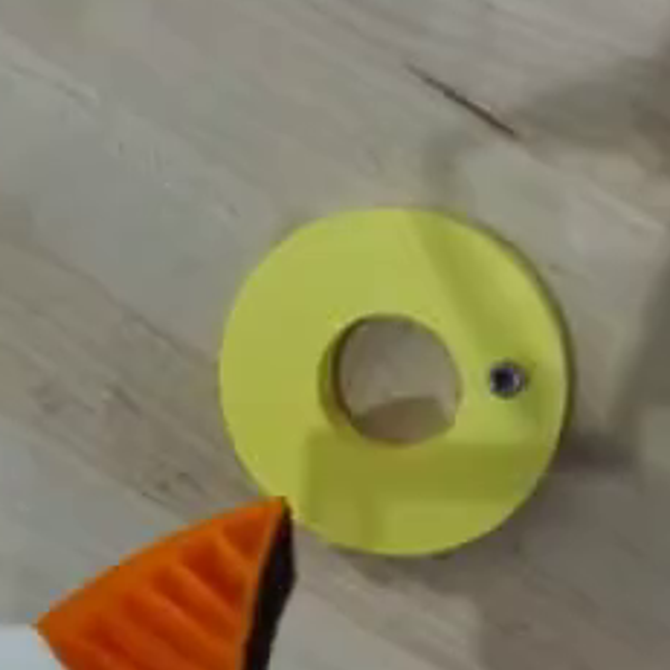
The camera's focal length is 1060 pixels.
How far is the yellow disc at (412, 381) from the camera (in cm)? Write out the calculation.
True span ~ 8.8 cm
Edge pixels: (221, 381), (567, 381)
Apparent span = 567 - 221 = 346 px
Distance from the camera = focal length * true span / apparent span = 1060 * 8.8 / 346 = 27.0 cm
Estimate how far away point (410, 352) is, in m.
0.277
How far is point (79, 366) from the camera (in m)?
0.292
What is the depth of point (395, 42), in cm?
26.0
